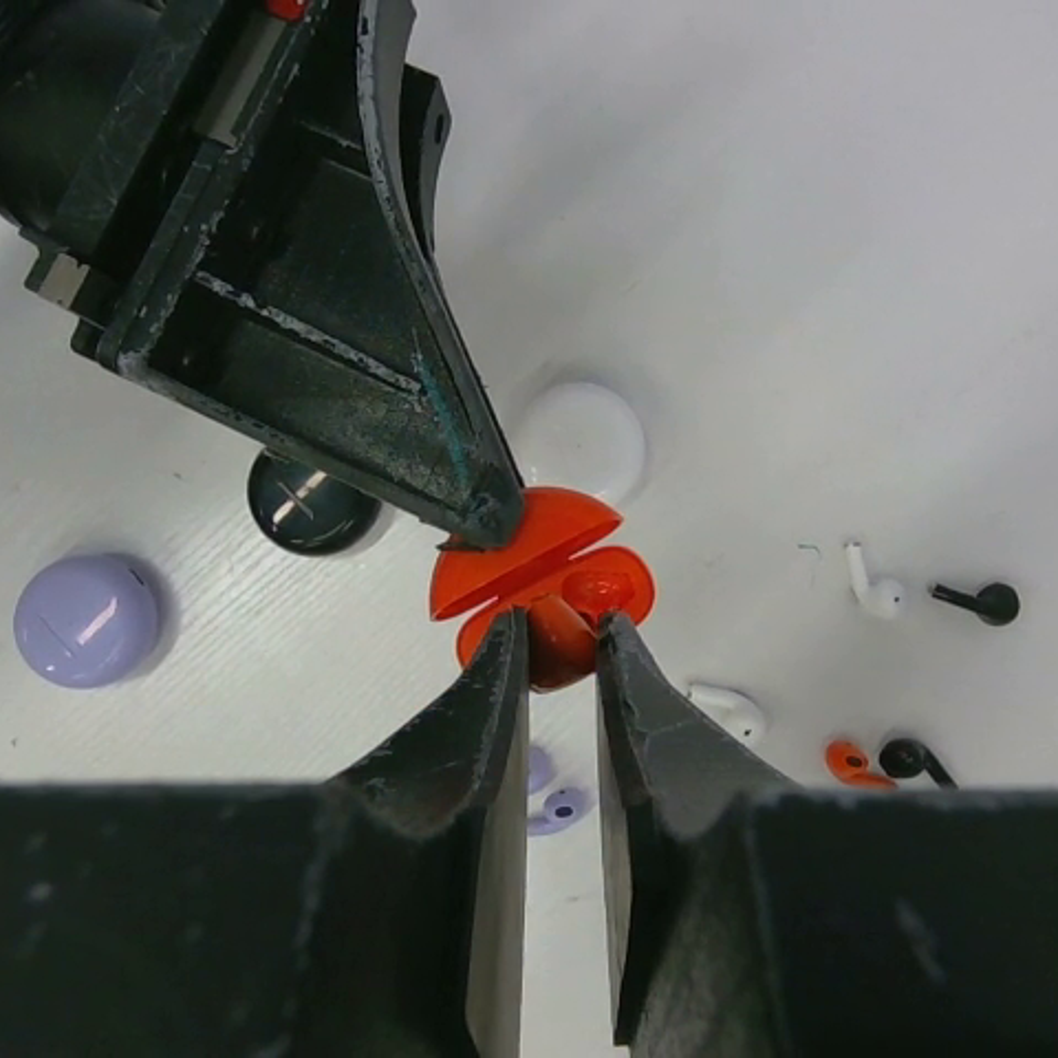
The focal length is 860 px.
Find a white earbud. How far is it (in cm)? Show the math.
Position in the image: (878, 596)
Opposite edges: (850, 564), (898, 613)
Span in the image = √((898 − 850)² + (613 − 564)²) = 69 px
True span ≈ 2.5 cm
Distance from the camera = focal length × true span / span in the image = 860 × 2.5 / 69 = 31.2 cm
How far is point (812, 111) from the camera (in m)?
0.338
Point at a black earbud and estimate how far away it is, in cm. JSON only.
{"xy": [902, 759], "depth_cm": 32.2}
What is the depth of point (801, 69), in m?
0.339
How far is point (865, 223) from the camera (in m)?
0.337
